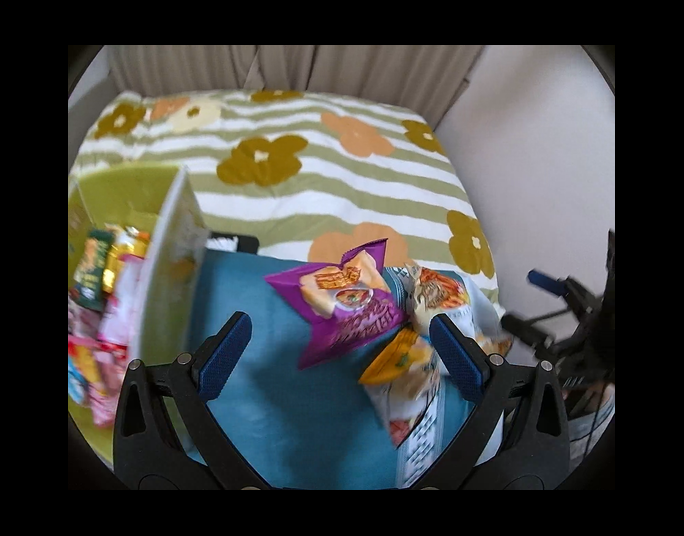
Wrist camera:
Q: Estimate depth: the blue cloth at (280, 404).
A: About 18.3 centimeters
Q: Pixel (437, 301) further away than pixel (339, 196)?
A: No
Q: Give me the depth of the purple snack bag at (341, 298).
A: About 17.7 centimeters
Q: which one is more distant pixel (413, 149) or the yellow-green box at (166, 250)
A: Pixel (413, 149)
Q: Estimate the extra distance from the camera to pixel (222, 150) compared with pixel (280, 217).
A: About 8.6 centimeters
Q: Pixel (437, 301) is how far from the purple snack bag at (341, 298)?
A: About 10.4 centimeters
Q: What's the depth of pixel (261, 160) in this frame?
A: About 53.3 centimeters
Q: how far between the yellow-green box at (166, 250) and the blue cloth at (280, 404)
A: About 19.4 centimeters
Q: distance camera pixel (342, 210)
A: About 49.8 centimeters
